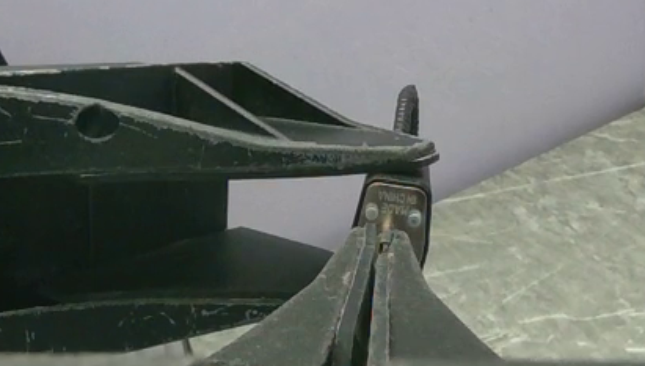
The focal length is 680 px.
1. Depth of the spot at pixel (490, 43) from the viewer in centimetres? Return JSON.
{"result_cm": 81.4}
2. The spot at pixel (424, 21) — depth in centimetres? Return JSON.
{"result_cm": 77.0}
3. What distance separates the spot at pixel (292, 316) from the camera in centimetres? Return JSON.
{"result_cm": 9.6}
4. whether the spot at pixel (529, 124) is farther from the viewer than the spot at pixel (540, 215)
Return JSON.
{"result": true}
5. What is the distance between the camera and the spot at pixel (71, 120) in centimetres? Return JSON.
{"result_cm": 16.1}
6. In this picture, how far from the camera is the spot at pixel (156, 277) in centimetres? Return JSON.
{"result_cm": 18.6}
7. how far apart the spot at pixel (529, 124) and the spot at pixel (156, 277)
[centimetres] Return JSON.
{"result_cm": 78.6}
